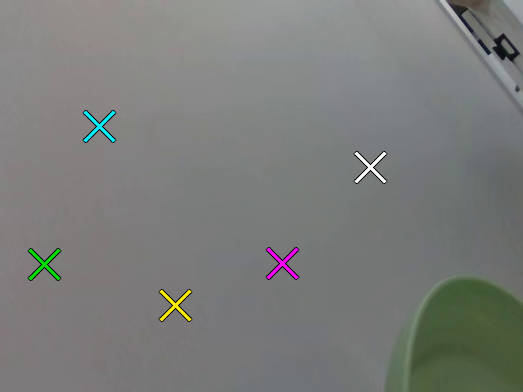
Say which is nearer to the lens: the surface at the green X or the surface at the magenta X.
The surface at the green X is nearer the lens.
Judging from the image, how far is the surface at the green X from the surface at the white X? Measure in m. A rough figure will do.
Roughly 0.56 m in a straight line.
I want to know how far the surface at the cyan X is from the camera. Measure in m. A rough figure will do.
0.53 m, roughly.
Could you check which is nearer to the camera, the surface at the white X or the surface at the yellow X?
The closer one is the surface at the yellow X.
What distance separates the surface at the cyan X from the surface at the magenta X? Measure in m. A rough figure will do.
Looks like 0.26 m.
